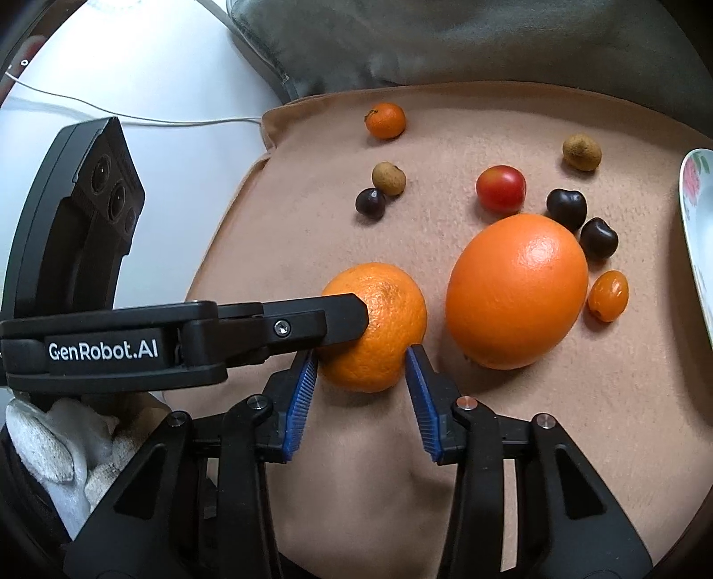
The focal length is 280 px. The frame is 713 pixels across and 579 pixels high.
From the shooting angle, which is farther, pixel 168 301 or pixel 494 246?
pixel 168 301

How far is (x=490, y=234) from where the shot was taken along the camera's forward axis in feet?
0.358

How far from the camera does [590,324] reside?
0.357ft

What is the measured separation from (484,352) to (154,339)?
0.112 meters

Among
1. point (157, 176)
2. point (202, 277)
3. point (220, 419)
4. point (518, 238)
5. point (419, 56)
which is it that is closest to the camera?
point (220, 419)

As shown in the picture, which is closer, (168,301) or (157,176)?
(157,176)

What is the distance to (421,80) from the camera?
8.11 inches

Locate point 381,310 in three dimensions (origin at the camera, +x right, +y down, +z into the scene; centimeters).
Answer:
(0.9, 1.2, 11.9)

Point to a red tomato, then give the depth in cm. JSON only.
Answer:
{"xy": [500, 188], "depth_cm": 13.9}

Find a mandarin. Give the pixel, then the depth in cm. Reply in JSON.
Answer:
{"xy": [385, 120], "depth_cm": 20.9}

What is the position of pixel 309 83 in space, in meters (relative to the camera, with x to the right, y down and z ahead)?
(-0.061, -0.239, 0.266)

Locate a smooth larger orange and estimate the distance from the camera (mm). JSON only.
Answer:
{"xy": [517, 290], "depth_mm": 92}

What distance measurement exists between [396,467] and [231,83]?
1.336 ft

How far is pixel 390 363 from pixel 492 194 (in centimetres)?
11.2

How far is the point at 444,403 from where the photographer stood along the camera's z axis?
0.265ft

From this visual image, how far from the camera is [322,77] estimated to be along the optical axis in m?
0.258

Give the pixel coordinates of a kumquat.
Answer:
[608,295]

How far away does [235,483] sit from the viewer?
4.6 cm

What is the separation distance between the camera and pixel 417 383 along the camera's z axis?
97 mm

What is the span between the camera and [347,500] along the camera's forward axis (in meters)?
0.136

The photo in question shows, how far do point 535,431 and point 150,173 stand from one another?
35.7cm
